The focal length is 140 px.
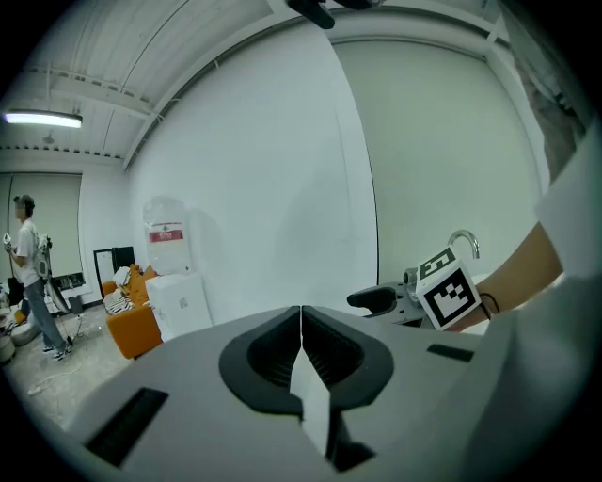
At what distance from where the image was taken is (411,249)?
58.6 cm

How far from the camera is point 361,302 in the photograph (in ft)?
0.82

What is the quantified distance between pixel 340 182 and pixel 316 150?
0.573 feet

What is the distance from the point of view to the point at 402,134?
1.784ft

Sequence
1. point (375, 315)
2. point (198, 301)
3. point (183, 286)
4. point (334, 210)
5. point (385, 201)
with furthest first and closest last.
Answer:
point (198, 301), point (183, 286), point (385, 201), point (334, 210), point (375, 315)

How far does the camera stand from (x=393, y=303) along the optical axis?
17.9 cm

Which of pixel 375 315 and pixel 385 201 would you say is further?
pixel 385 201

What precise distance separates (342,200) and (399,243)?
0.36 metres

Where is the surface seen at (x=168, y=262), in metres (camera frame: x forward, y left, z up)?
(0.654, 0.779, -0.133)

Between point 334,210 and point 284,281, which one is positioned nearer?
point 334,210

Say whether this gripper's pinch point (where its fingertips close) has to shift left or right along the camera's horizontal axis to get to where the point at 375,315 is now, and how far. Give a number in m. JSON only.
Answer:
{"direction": "right", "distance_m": 0.098}

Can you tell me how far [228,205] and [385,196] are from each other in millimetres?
799

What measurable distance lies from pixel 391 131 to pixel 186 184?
1344mm

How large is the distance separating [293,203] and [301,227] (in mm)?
106

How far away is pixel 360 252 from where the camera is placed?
1.677ft

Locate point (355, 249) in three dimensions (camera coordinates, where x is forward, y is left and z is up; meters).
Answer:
(0.518, -0.204, -0.036)

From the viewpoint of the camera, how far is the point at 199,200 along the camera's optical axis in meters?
0.78

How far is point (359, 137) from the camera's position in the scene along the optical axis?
473mm

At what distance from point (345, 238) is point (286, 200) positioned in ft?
0.96

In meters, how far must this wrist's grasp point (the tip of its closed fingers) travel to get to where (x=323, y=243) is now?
0.46

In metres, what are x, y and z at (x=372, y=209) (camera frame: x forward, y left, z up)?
(0.487, -0.265, 0.112)

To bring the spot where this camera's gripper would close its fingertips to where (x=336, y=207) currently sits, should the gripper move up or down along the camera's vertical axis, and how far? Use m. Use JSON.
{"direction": "up", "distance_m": 0.177}

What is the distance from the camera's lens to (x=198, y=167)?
2.559 ft

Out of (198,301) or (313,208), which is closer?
(313,208)

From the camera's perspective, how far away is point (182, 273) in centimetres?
72.7

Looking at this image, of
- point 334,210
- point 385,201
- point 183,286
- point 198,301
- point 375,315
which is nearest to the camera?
point 375,315

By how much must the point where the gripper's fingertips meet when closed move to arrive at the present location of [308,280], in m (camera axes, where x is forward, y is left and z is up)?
(0.479, -0.021, -0.118)
